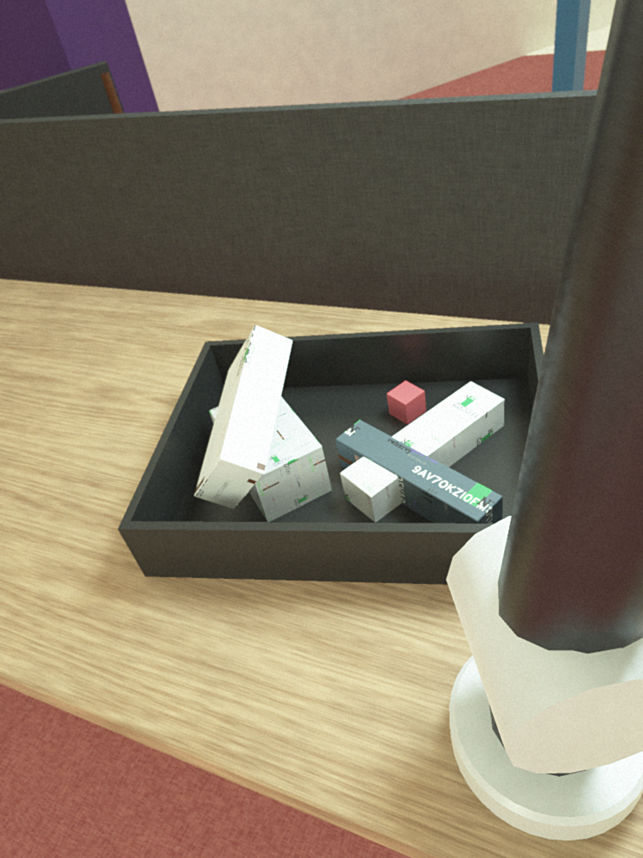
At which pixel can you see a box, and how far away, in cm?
(422, 478), 63.9 cm

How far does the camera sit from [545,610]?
33.0 centimetres

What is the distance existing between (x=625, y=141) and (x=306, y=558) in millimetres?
467

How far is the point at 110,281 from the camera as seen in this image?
1271 millimetres

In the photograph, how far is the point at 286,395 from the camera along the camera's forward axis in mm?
841

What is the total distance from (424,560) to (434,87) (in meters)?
4.191

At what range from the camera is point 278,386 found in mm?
666

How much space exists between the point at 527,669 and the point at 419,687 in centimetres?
20.7

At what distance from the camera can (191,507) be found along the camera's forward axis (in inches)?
28.42

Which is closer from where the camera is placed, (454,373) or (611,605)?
(611,605)

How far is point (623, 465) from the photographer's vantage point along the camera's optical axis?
10.04 inches

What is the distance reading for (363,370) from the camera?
2.675ft

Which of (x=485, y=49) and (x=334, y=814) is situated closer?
(x=334, y=814)

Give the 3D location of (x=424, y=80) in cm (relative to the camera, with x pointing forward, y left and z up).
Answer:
(404.2, -62.6, 212.8)

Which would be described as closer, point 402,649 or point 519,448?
point 402,649

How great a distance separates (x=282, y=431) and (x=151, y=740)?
30.7 centimetres

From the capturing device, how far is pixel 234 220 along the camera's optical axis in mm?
1057

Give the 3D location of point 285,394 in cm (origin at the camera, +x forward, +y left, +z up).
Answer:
(84.3, 4.6, 4.4)
